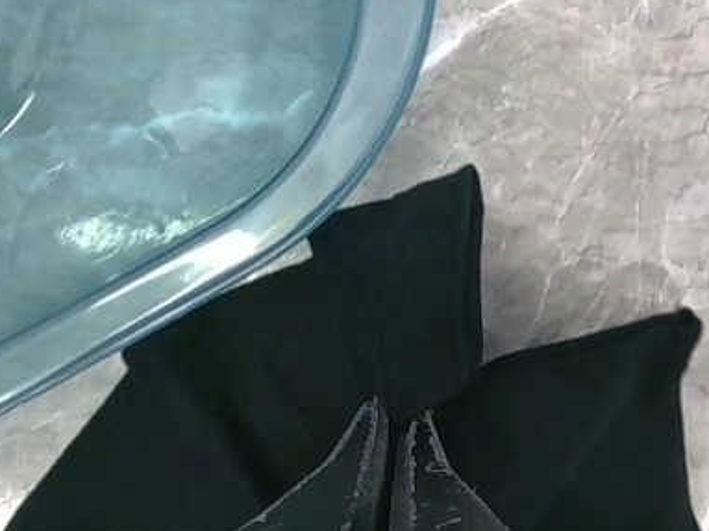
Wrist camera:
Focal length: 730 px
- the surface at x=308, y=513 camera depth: 8.8 centimeters
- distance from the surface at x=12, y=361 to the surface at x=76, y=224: 7.9 centimeters
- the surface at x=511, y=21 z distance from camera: 23.1 centimeters
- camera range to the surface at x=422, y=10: 15.0 centimeters
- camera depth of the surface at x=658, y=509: 21.9 centimeters
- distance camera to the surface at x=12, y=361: 15.4 centimeters
